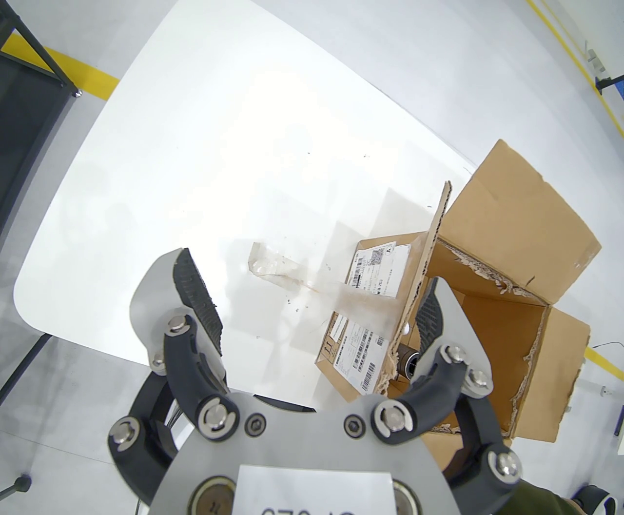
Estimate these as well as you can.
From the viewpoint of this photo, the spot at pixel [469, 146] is 1.342 m away.
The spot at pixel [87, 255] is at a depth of 0.302 m.
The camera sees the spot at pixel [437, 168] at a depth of 0.489 m.
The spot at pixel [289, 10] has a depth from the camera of 1.002 m.
